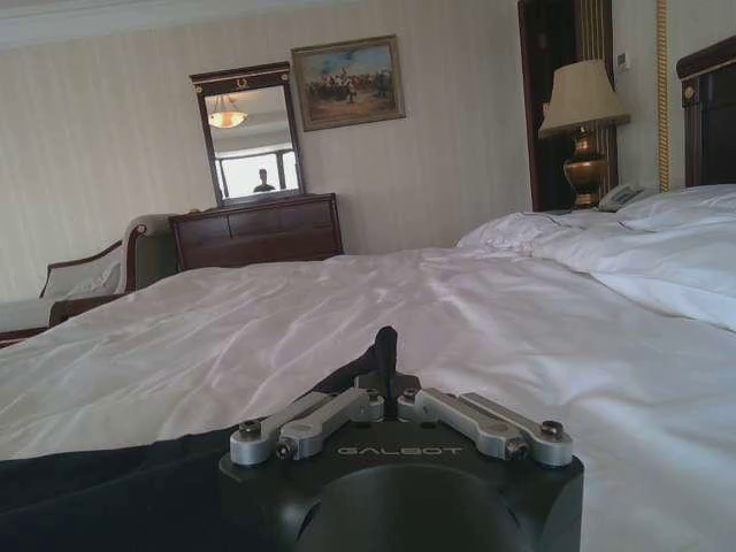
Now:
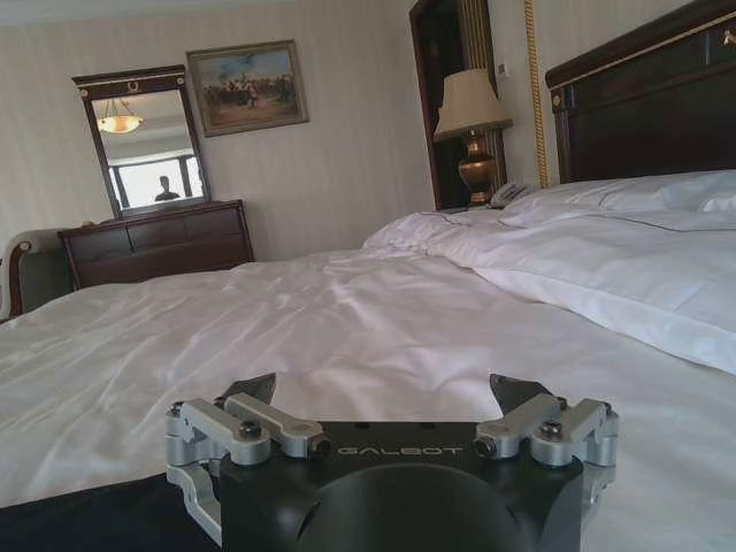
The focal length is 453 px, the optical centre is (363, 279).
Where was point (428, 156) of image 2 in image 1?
[528, 155]
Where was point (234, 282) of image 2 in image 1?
[328, 273]
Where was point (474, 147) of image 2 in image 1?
[583, 145]
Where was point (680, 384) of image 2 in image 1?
out of view
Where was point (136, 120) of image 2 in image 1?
[240, 115]
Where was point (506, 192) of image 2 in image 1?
[618, 194]
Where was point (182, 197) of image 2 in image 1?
[278, 189]
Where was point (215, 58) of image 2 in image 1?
[318, 54]
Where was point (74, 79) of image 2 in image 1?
[191, 77]
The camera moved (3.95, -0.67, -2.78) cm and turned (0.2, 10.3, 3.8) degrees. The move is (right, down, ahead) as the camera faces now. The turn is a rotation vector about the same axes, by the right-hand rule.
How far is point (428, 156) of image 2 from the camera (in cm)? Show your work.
In image 1: (528, 155)
Lens distortion: small
With the camera's turn undone = (528, 155) rotated by (-0.2, -10.3, -3.8) degrees = (433, 155)
Disparity in x = 433 - 428 = 5 px, too small to triangulate
Depth by eye ≈ 374.5 cm
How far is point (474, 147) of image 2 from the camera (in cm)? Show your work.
In image 1: (583, 145)
Lens distortion: small
With the camera's turn undone = (583, 145) rotated by (-0.2, -10.3, -3.8) degrees = (481, 145)
Disparity in x = 481 - 474 = 7 px, too small to triangulate
Depth by eye ≈ 252.5 cm
